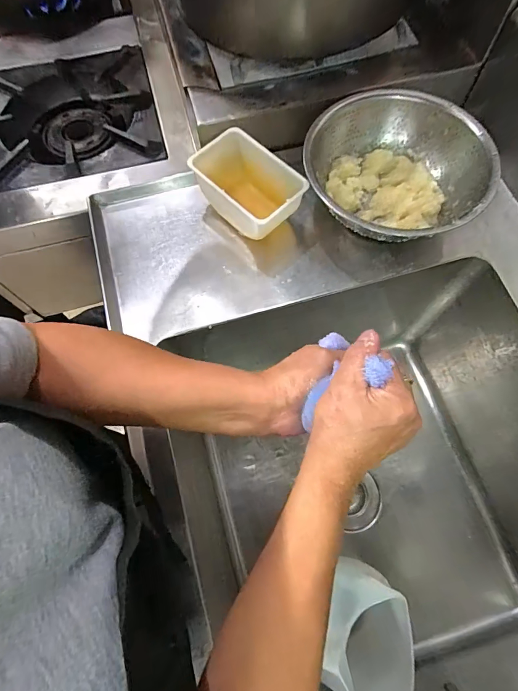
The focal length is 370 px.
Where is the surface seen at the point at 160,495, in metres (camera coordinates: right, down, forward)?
(-0.107, 0.161, 0.404)

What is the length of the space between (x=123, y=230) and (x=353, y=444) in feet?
1.443

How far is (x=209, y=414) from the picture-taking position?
0.315m

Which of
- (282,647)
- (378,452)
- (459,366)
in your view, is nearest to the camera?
(282,647)

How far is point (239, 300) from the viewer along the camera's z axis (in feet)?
1.623

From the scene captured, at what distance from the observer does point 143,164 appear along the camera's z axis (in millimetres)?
625

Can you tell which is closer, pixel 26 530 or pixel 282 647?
pixel 26 530

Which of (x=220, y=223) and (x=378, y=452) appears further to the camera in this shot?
(x=220, y=223)

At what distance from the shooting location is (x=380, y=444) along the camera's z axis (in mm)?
269

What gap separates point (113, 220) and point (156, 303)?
15.5 cm

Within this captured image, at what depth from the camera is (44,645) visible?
15.8 cm

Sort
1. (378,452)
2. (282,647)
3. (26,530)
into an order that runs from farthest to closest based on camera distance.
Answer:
(378,452) → (282,647) → (26,530)

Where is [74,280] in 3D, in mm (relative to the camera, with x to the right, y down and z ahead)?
(-340, -120, 692)

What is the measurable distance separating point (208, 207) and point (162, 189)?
76 mm

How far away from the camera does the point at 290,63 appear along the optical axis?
1.817 ft

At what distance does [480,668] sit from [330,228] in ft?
2.139

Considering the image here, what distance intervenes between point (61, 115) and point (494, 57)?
2.401 ft

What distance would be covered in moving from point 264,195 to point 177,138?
0.268m

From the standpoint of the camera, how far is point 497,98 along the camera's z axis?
54.4 centimetres

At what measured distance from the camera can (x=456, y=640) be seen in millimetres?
585

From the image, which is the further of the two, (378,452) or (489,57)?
(489,57)

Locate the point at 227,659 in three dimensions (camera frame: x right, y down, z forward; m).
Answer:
(-0.019, 0.195, 0.233)

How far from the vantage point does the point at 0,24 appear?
790 millimetres
